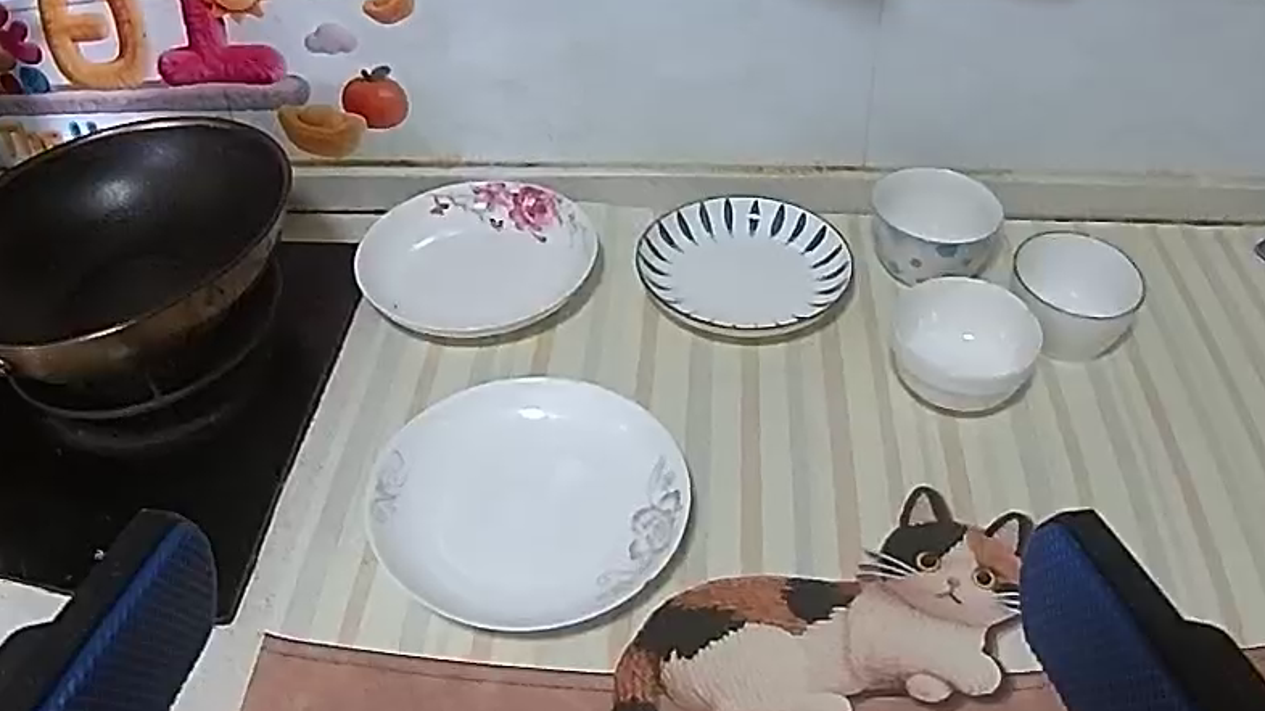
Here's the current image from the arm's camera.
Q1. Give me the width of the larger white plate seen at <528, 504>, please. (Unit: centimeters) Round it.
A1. Around 21 cm, I'd say.

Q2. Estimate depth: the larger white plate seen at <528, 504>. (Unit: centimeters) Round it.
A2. I'd estimate 65 cm.

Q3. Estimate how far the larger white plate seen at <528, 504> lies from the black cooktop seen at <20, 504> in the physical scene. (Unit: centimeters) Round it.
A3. It's about 39 cm.

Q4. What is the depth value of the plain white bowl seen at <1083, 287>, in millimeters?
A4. Close to 748 mm.

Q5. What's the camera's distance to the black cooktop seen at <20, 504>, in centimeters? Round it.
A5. 63 cm or so.

